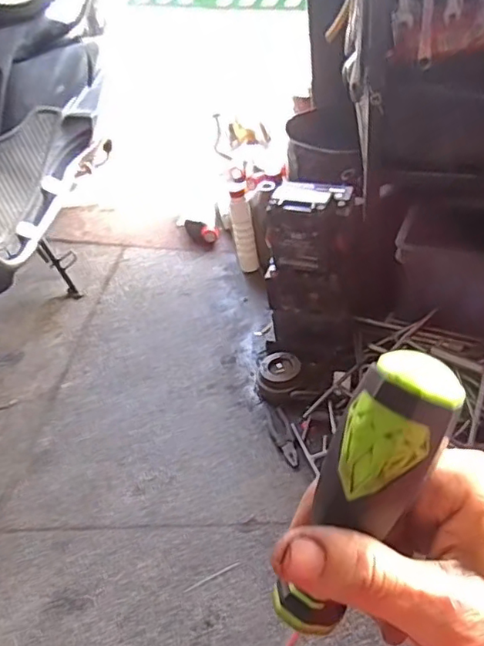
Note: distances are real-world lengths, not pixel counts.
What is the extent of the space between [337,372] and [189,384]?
33.1 centimetres

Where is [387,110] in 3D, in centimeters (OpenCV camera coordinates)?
(26.1, -35.7, 102.3)

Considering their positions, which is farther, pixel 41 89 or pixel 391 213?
pixel 41 89

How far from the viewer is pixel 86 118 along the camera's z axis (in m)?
1.669

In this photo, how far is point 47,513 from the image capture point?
101.4 centimetres

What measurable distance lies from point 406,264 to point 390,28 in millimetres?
396

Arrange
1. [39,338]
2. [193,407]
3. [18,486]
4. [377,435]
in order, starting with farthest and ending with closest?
[39,338] → [193,407] → [18,486] → [377,435]

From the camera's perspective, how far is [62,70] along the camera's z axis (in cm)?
169.4

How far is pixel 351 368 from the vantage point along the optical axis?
1.149 m

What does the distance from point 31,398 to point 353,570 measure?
48.40 inches

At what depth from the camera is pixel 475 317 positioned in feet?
3.632

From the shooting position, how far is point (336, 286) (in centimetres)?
109.0

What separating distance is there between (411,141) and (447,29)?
17.4 centimetres

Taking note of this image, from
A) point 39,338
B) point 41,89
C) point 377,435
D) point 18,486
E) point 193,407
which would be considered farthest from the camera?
point 41,89

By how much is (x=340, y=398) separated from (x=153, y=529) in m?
0.448

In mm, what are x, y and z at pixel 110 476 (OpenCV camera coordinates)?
(-253, 305, 1067)

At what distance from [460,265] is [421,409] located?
1032 millimetres

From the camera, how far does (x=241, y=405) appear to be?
3.837 ft

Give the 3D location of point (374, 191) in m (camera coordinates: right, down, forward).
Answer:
(0.267, -0.247, 1.118)

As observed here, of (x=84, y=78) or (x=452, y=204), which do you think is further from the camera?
(x=84, y=78)

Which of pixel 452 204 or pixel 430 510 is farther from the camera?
pixel 452 204

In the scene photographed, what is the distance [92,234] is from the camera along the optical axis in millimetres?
1844

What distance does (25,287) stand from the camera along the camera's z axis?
5.360 ft
